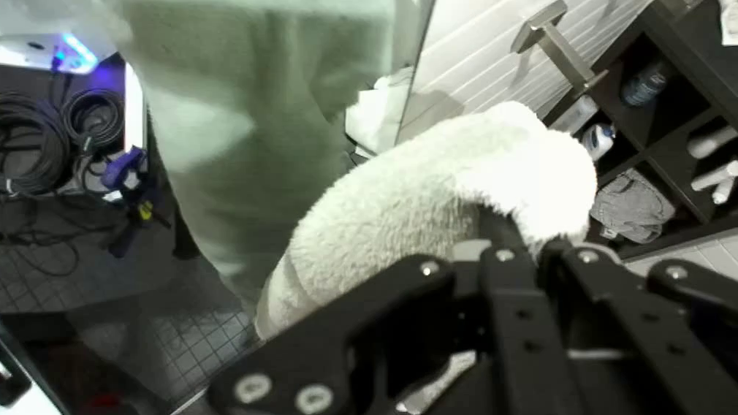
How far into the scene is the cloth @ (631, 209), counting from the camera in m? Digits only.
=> 1.34
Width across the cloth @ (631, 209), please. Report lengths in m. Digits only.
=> 0.18
